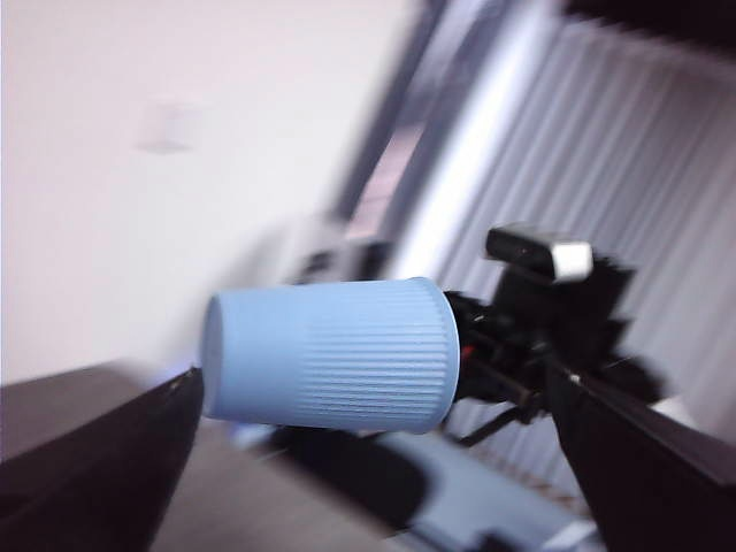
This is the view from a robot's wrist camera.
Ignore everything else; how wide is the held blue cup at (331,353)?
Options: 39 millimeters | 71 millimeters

71 millimeters

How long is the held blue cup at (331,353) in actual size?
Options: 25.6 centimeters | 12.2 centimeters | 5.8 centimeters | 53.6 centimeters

12.2 centimeters

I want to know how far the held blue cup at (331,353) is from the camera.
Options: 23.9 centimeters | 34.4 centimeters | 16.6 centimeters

23.9 centimeters

